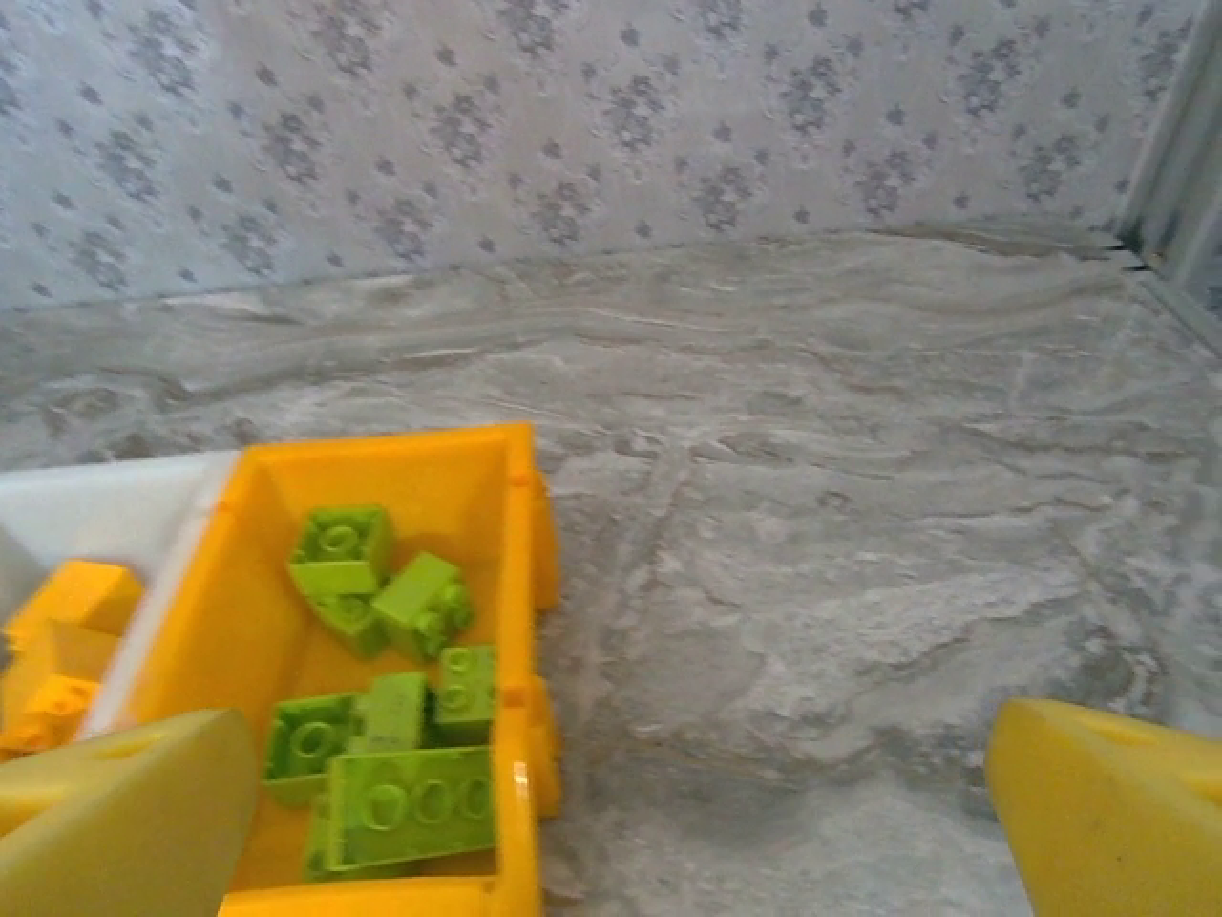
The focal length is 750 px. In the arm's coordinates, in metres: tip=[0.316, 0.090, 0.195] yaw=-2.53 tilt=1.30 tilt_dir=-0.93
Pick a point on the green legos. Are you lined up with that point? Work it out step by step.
Green legos: at (392, 734)
Spot straight below the gripper: below the picture
Offset right in the picture: about -0.093 m
Offset up in the picture: about 0.083 m
Picture right, in the arm's axes = (cos(yaw), sin(yaw)) = (cos(-2.53), sin(-2.53)) = (-0.819, -0.574)
Picture up, in the arm's axes = (-sin(yaw), cos(yaw)) = (0.574, -0.819)
Move = offset right * picture right + offset up * picture up = -0.093 * (-0.819, -0.574) + 0.083 * (0.574, -0.819) = (0.124, -0.015) m
New position = tip + move = (0.316, 0.090) + (0.124, -0.015) = (0.440, 0.075) m
Distance to move = sqrt(0.124^2 + (-0.015)^2) = 0.125 m
Lined up (within 0.02 m)? 0.125 >= 0.02, so no
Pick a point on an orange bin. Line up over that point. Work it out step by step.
Orange bin: at (384, 469)
Spot straight below the gripper: below the picture
Offset right in the picture: about -0.104 m
Offset up in the picture: about 0.177 m
Picture right, in the arm's axes = (cos(yaw), sin(yaw)) = (cos(-2.53), sin(-2.53)) = (-0.819, -0.574)
Picture up, in the arm's axes = (-sin(yaw), cos(yaw)) = (0.574, -0.819)
Move = offset right * picture right + offset up * picture up = -0.104 * (-0.819, -0.574) + 0.177 * (0.574, -0.819) = (0.187, -0.085) m
New position = tip + move = (0.316, 0.090) + (0.187, -0.085) = (0.503, 0.005) m
Distance to move = sqrt(0.187^2 + (-0.085)^2) = 0.205 m
Already lined up (within 0.02 m)? 0.205 >= 0.02, so no
